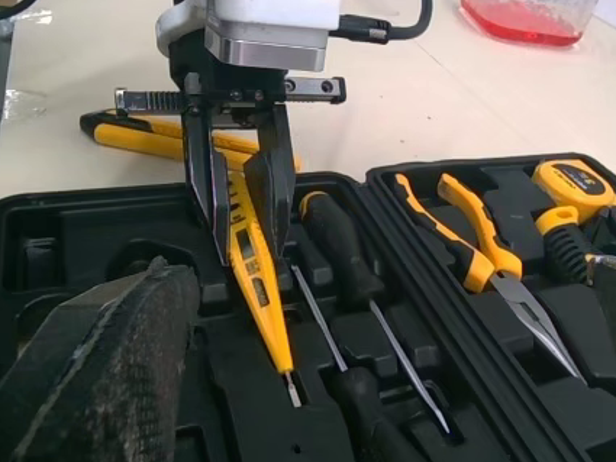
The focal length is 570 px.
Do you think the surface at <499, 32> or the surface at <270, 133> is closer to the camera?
the surface at <270, 133>

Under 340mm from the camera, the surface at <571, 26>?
no

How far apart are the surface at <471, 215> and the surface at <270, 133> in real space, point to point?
132mm

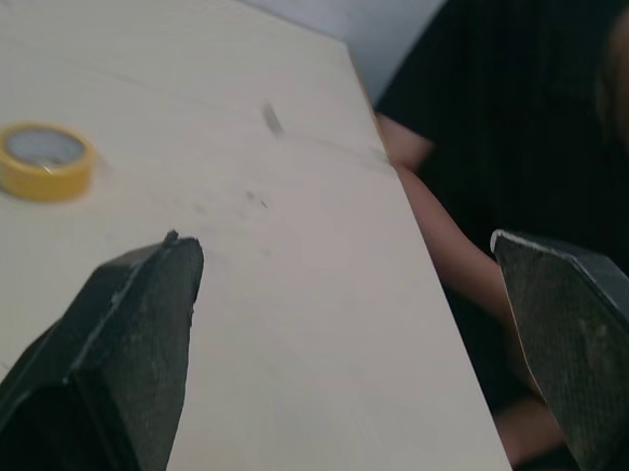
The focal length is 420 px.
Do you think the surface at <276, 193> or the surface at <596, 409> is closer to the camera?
the surface at <596, 409>

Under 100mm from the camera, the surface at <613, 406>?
yes

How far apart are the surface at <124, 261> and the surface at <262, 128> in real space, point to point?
358mm

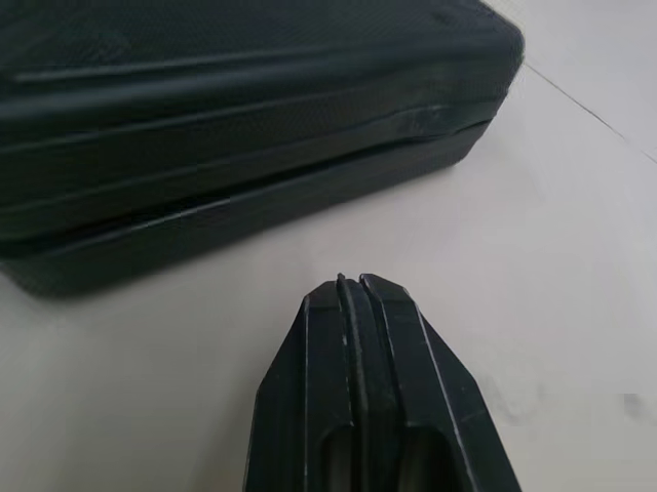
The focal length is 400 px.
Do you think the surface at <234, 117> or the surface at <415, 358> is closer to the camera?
the surface at <415, 358>

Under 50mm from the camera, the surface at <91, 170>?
no

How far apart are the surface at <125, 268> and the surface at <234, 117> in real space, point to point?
52mm

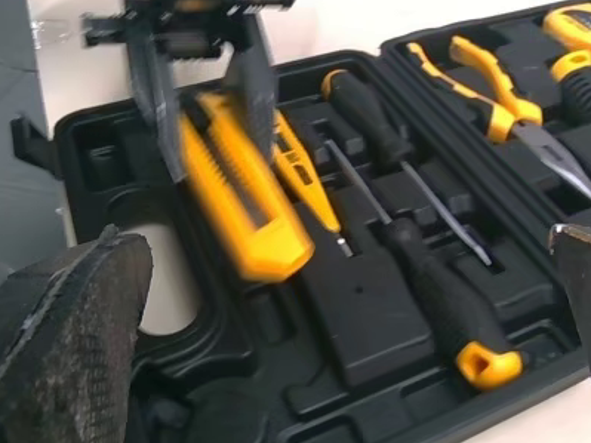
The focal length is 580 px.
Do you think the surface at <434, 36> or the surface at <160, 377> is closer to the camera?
the surface at <160, 377>

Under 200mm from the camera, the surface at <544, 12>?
no

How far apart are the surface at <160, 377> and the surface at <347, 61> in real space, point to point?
223mm

